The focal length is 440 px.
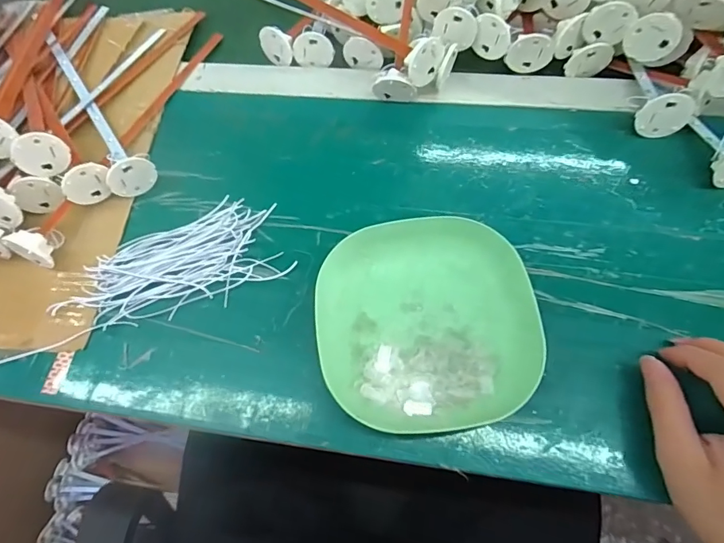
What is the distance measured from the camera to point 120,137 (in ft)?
1.312

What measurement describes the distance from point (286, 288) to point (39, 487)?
89.5cm

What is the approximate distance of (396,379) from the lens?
0.300 m

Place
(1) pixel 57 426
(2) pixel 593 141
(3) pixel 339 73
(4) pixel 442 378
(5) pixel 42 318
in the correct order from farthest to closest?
(1) pixel 57 426, (3) pixel 339 73, (2) pixel 593 141, (5) pixel 42 318, (4) pixel 442 378

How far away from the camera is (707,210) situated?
34.2 centimetres

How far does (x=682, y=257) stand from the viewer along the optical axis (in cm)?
32.7

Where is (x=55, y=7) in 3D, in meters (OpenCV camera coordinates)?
(-0.342, -0.295, 0.485)

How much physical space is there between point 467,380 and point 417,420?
4.2 centimetres

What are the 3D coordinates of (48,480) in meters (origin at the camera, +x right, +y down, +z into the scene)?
(-0.641, 0.428, 0.898)

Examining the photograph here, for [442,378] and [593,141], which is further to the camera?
[593,141]

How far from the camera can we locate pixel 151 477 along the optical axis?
99.3cm

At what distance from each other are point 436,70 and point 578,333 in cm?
24.2

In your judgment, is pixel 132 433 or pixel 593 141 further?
pixel 132 433

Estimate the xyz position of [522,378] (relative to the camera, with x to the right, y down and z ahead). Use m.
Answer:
(0.101, 0.067, 0.283)

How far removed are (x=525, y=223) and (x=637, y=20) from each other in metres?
0.189

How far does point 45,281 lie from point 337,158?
10.14 inches

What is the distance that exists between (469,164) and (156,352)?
0.943ft

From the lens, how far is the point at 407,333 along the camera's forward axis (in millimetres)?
316

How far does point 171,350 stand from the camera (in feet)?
1.074

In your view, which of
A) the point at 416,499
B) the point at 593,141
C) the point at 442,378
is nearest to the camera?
the point at 442,378

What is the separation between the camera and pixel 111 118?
0.413m

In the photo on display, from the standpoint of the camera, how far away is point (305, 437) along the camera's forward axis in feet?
0.975

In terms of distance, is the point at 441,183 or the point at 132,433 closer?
the point at 441,183
